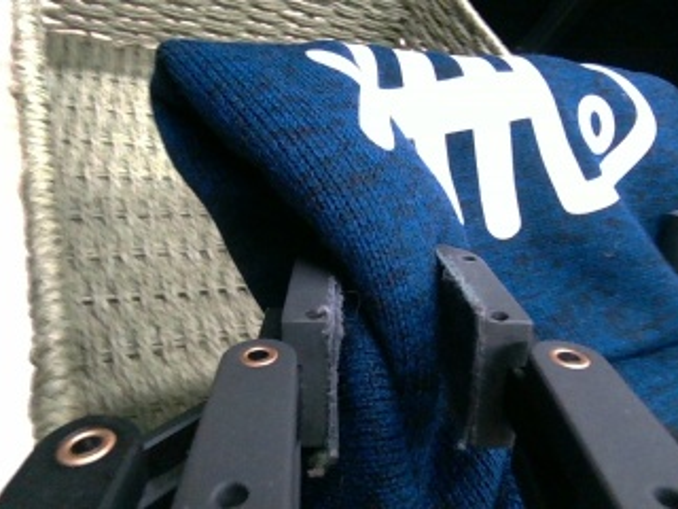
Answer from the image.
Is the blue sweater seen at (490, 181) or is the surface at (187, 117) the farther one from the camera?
The blue sweater seen at (490, 181) lies farther out.
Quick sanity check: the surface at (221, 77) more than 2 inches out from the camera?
yes
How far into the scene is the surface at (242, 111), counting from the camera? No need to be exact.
It's 3 inches away.
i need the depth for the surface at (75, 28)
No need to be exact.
Approximately 11 inches.
